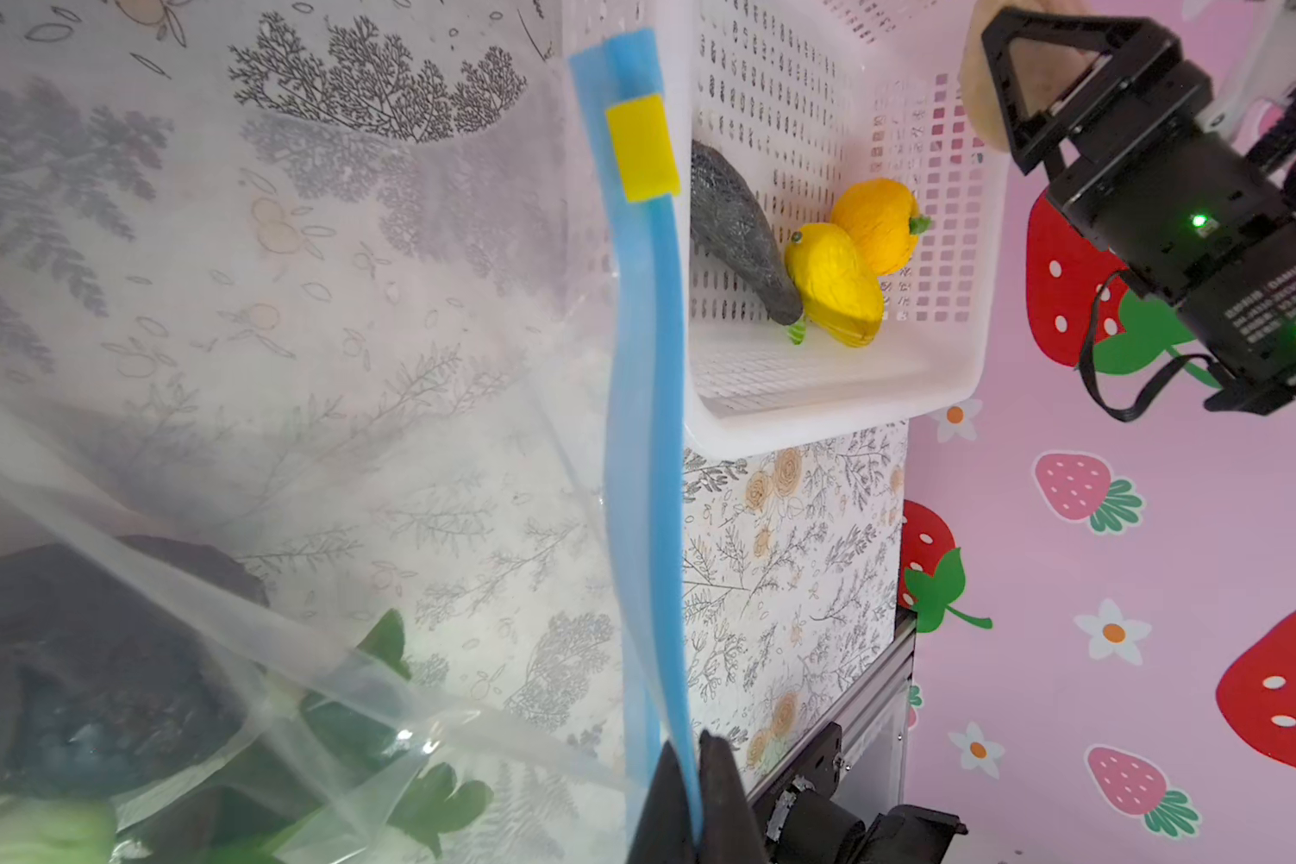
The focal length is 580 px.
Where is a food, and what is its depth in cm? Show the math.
Pixel: (873, 210)
Opposite edges: (853, 185), (911, 255)
Size in the image = sqrt((911 - 853)**2 + (255 - 185)**2) = 91 px
Actual size ~ 6.1 cm
Distance = focal length * actual size / size in the image = 580 * 6.1 / 91 = 38.9 cm
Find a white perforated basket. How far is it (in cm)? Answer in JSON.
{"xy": [804, 3], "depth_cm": 36.4}
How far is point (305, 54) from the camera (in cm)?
18.5
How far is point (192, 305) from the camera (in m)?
0.173
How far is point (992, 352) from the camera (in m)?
0.619
